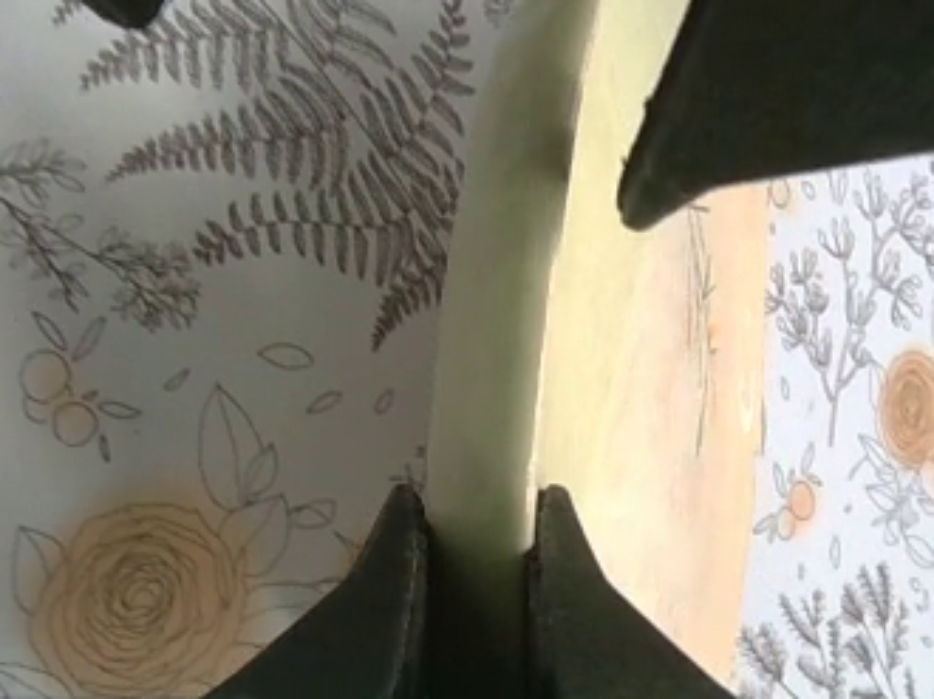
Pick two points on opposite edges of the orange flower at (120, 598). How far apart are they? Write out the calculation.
Real size ≈ 4.3 cm
Opposite edges: (32, 598), (250, 598)
Size in pixels = 250 - 32 = 218 px
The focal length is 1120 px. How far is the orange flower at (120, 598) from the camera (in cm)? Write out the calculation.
Distance from the camera = focal length · real size / size in pixels = 1120 · 4.3 / 218 = 22.1 cm
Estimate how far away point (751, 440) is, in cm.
30.8
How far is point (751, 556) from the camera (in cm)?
32.5
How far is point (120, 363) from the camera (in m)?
0.215
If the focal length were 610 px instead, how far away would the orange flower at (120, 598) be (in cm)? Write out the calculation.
Distance from the camera = focal length · real size / size in pixels = 610 · 4.3 / 218 = 12.0 cm
